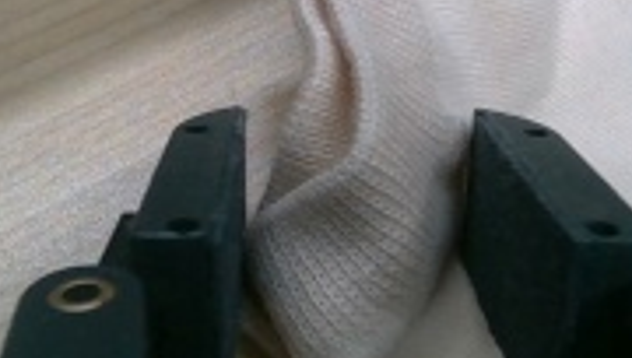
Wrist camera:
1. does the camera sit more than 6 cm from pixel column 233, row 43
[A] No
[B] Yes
B
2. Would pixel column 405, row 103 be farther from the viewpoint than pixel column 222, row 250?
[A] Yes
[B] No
A
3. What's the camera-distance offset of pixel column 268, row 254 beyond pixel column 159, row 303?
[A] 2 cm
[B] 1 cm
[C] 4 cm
A
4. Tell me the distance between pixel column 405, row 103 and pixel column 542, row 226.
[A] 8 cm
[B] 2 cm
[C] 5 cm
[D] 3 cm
D
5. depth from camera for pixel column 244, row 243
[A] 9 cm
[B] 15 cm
A
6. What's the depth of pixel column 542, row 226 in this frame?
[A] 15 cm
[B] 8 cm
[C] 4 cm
B
